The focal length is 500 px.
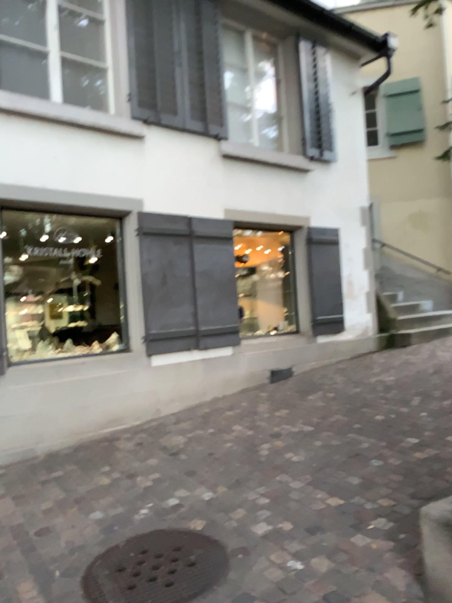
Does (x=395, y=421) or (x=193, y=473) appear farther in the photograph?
(x=395, y=421)

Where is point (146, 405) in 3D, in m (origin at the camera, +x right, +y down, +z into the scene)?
(-0.77, 1.07, 4.88)

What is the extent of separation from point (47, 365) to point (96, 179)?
1.76m

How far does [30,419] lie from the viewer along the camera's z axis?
419 cm

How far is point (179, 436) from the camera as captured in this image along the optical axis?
4348mm

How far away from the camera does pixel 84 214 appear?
480cm

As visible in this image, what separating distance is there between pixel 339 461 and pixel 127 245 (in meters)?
2.77

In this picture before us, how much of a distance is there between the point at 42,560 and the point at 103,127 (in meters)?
3.57

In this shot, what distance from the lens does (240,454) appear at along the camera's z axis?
3826 millimetres

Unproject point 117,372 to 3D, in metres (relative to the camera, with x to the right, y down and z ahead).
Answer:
(-1.02, 0.73, 4.74)

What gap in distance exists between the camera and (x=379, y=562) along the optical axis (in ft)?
7.54

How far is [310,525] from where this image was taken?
2.69 metres

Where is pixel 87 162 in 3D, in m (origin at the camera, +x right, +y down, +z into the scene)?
(-1.28, -1.23, 4.64)

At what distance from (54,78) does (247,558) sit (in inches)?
158

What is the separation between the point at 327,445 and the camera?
383 cm

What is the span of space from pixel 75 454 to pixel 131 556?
174cm

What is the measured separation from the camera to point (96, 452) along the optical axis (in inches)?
163

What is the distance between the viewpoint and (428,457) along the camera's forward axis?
341 cm

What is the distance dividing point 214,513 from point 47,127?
3.47 meters
